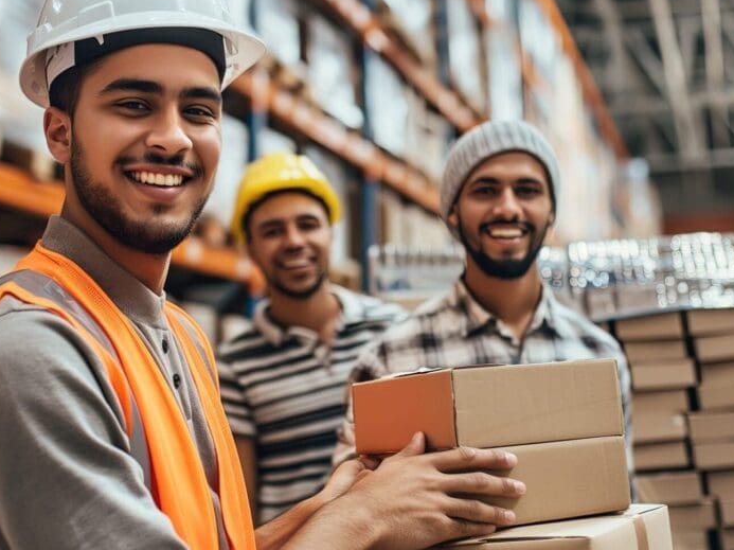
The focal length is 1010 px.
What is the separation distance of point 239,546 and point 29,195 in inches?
78.5

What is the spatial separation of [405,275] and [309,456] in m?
1.35

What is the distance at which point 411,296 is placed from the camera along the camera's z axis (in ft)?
13.9

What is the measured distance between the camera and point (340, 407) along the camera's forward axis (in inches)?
127

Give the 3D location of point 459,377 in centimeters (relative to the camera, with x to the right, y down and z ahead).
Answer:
(15, 16, 159)

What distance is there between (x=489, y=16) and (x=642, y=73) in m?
13.5

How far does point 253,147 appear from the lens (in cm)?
454

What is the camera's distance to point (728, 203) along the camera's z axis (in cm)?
2543

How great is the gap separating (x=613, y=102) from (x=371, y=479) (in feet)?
64.2

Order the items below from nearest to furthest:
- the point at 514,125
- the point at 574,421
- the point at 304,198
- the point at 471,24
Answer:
1. the point at 574,421
2. the point at 514,125
3. the point at 304,198
4. the point at 471,24

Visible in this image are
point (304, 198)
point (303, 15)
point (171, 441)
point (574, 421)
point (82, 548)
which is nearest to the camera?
point (82, 548)

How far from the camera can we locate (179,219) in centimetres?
154

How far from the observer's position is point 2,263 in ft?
10.5

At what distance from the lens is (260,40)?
1.79m

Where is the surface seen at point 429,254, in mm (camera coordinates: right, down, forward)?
(274, -88, 4410)

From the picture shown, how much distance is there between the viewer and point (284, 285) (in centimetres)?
337

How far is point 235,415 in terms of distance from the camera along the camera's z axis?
3.20 meters

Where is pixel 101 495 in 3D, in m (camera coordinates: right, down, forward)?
(-0.31, 0.26, 1.20)

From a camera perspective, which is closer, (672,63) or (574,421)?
(574,421)

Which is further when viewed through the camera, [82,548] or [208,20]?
[208,20]

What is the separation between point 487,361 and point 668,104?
59.8 feet

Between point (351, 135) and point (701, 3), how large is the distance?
1238 centimetres

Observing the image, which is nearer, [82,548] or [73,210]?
[82,548]
